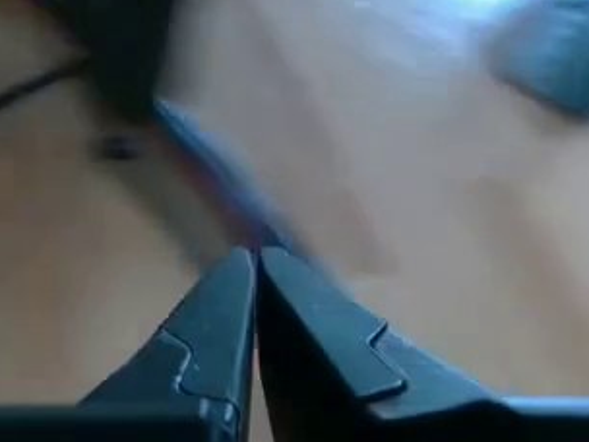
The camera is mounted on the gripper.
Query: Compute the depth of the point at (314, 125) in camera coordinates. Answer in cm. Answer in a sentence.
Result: The distance from the camera to the point at (314, 125) is 23.9 centimeters.
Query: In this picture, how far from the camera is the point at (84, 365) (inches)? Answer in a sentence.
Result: Relative to the camera, the point at (84, 365) sits at a depth of 6.0 inches.
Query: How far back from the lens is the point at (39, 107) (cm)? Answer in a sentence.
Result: The point at (39, 107) sits 19.0 centimeters from the camera.
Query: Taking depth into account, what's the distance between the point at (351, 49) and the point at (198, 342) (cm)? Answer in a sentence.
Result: Between the point at (351, 49) and the point at (198, 342), the distance is 22.7 centimeters.
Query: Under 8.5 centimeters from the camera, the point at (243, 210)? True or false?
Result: false
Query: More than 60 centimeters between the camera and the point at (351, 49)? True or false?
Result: false
